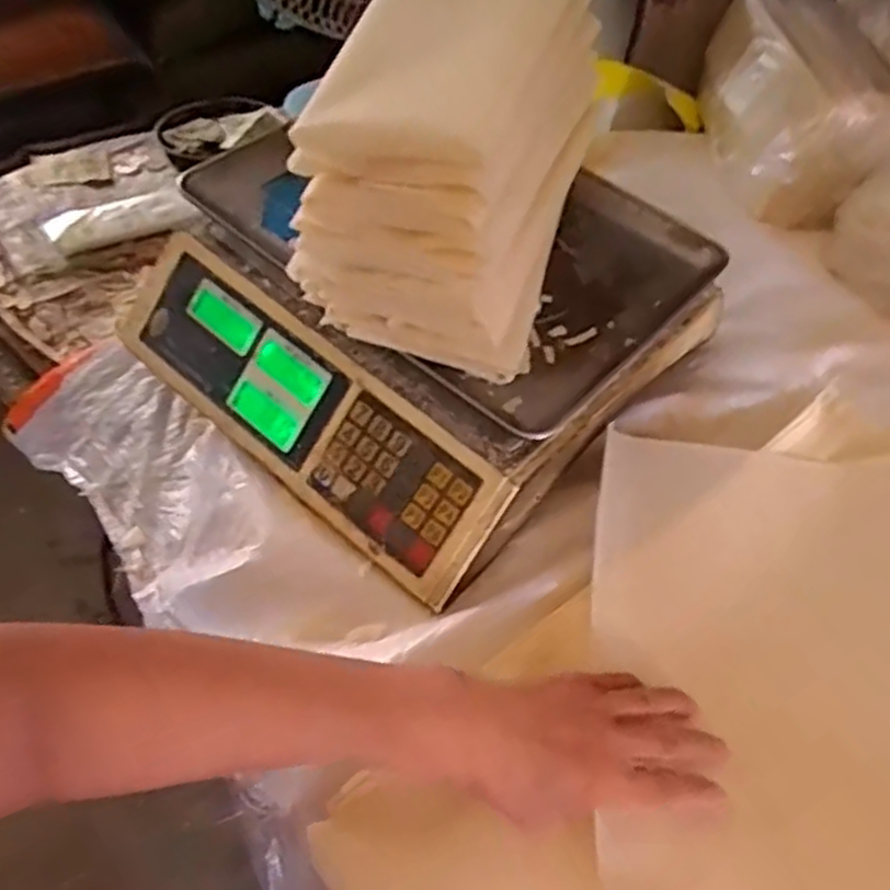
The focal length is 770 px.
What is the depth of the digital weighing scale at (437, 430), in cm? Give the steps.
Edge pixels: (182, 173), (548, 492)
Real size ≈ 35.2 cm
Size in the image = √((548 − 182)² + (492 − 173)²) = 486 px
Distance = focal length × real size / size in the image = 770 × 35.2 / 486 = 55.8 cm
